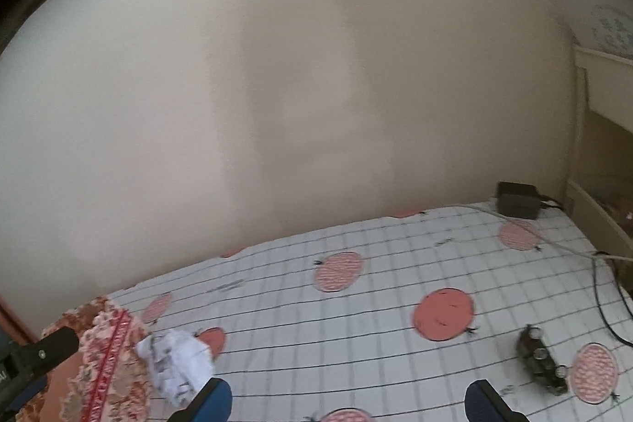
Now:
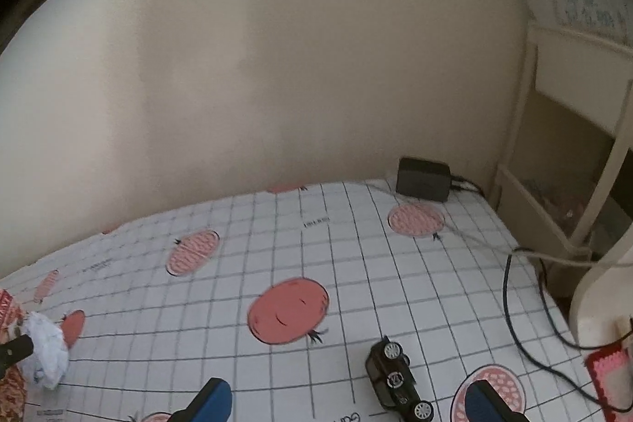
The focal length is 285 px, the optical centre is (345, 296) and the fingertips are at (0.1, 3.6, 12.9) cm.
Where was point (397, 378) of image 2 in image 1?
[541, 352]
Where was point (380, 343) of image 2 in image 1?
[525, 330]
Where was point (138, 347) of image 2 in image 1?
[305, 356]
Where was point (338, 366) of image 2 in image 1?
[492, 352]
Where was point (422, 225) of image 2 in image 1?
[524, 239]
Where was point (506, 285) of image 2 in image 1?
[594, 282]
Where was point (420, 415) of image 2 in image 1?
[560, 375]
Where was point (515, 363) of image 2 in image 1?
[607, 341]
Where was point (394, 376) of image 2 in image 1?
[539, 351]
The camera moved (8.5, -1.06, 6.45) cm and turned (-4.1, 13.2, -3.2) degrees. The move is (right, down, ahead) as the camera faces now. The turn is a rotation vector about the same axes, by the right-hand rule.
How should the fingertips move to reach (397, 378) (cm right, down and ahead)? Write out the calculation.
In image 1: (541, 352)
Lens distortion: too large to triangulate
Depth ≈ 17.2 cm
Right of the camera ≈ 3.3 cm
Down from the camera ≈ 5.1 cm
From the fingertips = (right, down, depth) - fingertips = (3.3, 5.1, 17.2) - (0.1, 3.6, 12.9) = (3.2, 1.5, 4.3) cm
Would the fingertips close on that exact spot? no
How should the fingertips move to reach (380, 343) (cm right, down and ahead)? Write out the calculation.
In image 1: (525, 330)
Lens distortion: too large to triangulate
Depth ≈ 18.7 cm
Right of the camera ≈ 2.4 cm
Down from the camera ≈ 3.2 cm
From the fingertips = (right, down, depth) - fingertips = (2.4, 3.2, 18.7) - (0.1, 3.6, 12.9) = (2.3, -0.4, 5.8) cm
Would the fingertips close on that exact spot? no
